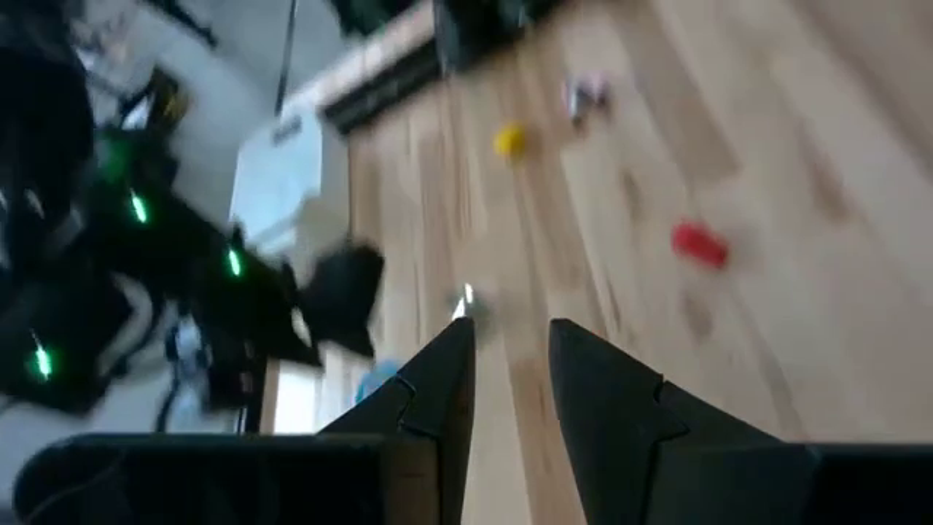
The yellow block at [509, 140] appears at a camera distance of 0.48 m.
